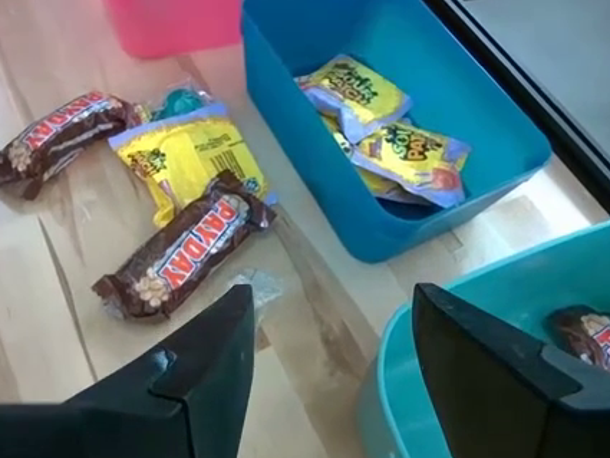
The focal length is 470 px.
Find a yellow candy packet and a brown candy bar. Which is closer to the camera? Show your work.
Yellow candy packet: pixel (353, 95), depth ≈ 33.3 cm
Brown candy bar: pixel (158, 276), depth ≈ 23.9 cm
Comparison: 23.9 < 33.3
Answer: brown candy bar
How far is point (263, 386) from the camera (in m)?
0.242
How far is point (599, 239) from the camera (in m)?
0.239
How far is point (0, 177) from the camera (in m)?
0.260
